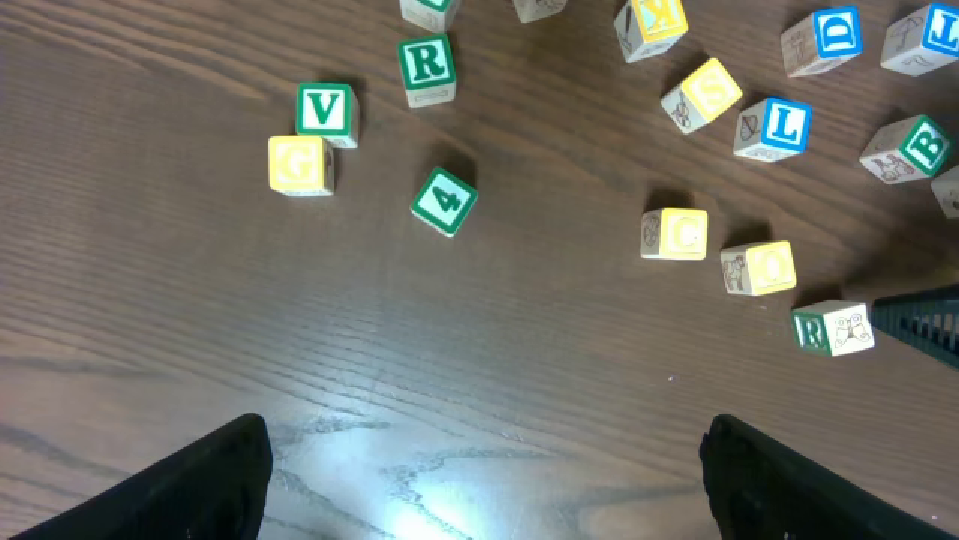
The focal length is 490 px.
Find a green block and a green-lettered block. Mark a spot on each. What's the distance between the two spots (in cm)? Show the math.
Green block: pixel (444, 201), depth ~ 28.3 cm
Green-lettered block: pixel (424, 53), depth ~ 28.1 cm
Gap across the image ~ 8.7 cm
Depth gap = 28.3 - 28.1 = 0.2 cm
Total distance = sqrt(gap across the image**2 + depth gap**2) = sqrt(8.7**2 + 0.2**2) = 8.7 cm
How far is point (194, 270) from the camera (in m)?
0.30
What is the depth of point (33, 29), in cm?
29.0
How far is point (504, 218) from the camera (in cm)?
31.6
